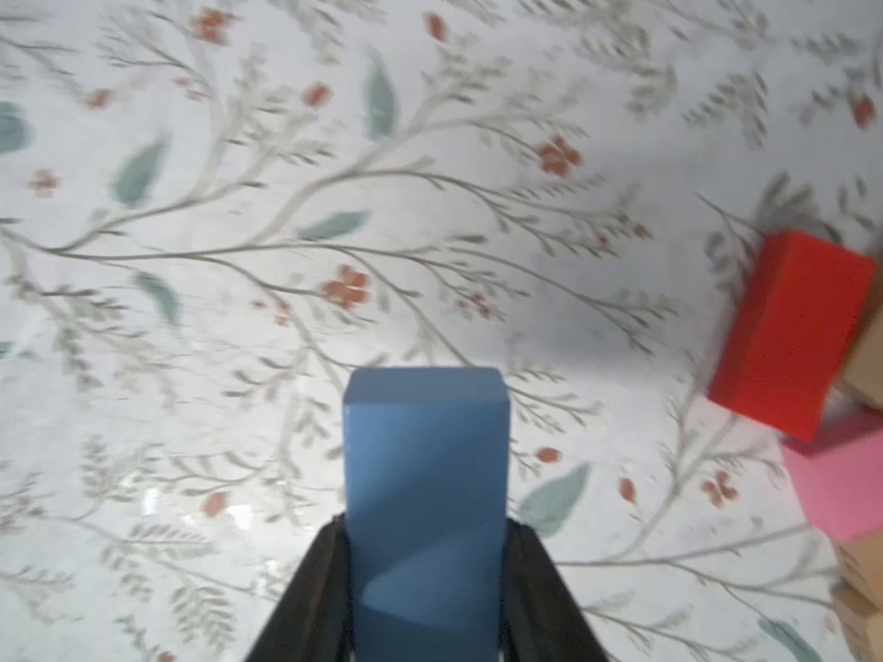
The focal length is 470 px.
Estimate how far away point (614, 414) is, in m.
0.173
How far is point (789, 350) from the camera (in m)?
0.155
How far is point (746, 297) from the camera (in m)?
0.169
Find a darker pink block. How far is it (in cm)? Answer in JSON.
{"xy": [879, 469], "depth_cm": 15.4}
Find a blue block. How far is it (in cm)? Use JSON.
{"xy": [427, 419], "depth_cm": 8.0}
